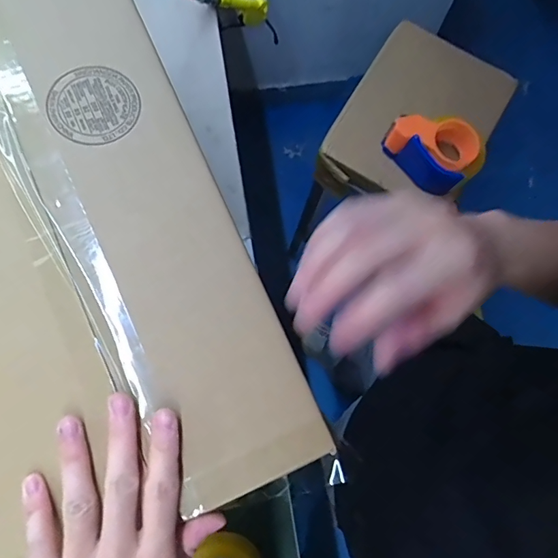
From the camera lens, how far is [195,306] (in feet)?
0.98

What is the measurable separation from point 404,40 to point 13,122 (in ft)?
2.52

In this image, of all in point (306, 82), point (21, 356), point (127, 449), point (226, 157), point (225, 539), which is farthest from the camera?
point (306, 82)

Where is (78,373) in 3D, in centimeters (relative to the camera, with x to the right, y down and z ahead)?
(-12.3, 5.8, 27.1)

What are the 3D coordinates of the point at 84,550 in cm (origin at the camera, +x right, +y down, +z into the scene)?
(-10.4, 14.5, 23.4)

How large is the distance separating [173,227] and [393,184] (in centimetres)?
56.0

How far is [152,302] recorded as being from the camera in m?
0.30

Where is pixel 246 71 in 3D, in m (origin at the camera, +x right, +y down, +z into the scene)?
(-0.103, -0.653, 1.415)

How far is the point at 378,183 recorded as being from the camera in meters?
0.77

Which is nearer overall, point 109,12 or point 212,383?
point 212,383

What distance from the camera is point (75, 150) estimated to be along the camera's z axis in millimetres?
303

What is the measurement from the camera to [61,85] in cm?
31.1

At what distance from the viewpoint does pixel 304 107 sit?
149.1 cm

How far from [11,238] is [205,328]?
13.6cm

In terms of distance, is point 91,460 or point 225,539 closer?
point 91,460

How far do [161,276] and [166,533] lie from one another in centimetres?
15.3

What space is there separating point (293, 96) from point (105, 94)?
1.27m

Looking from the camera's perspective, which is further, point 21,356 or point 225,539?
point 225,539

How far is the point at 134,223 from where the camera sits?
0.30 m

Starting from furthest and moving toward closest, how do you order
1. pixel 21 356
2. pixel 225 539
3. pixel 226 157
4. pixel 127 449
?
pixel 226 157
pixel 225 539
pixel 21 356
pixel 127 449

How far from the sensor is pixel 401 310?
24.2 centimetres

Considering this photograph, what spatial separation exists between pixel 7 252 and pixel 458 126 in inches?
26.16
